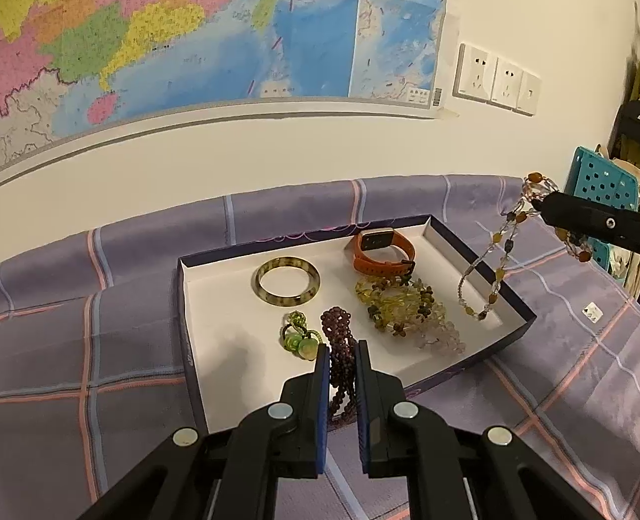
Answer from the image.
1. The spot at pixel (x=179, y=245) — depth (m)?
About 0.325 m.
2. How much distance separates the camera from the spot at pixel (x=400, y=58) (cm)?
About 31.9 cm.
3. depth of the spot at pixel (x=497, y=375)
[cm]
About 22.0 cm.
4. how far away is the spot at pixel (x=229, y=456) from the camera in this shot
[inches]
About 2.3 in.
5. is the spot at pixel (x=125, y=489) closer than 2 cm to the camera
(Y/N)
N.
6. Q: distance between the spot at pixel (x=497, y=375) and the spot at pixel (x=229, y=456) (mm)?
About 245 mm.
